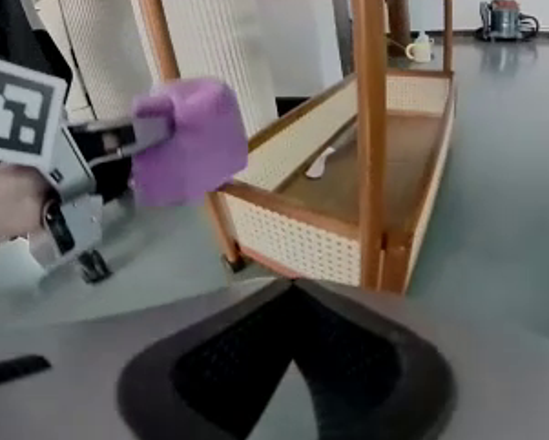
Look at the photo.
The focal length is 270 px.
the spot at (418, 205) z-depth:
0.27 m.
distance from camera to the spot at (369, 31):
0.13 m.
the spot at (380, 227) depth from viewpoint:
0.22 m.
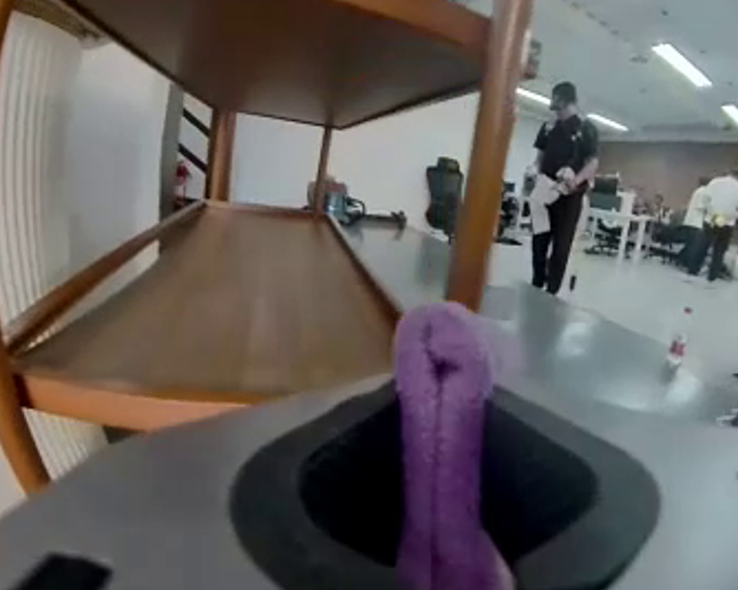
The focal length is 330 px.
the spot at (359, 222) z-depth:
3.46 m.
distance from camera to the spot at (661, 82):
2.87 m.
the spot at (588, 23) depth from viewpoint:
2.14 m.
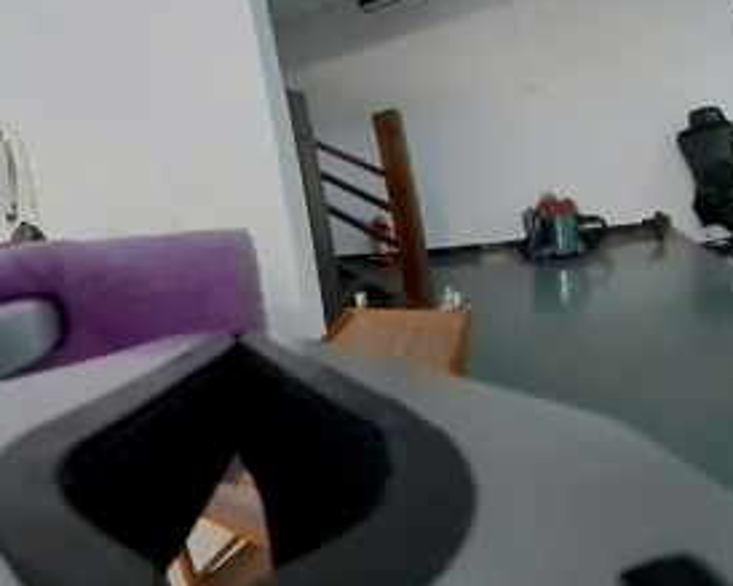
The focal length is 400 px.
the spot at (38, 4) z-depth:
1.06 m.
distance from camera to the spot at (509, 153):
3.27 m.
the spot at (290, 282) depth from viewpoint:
1.10 m.
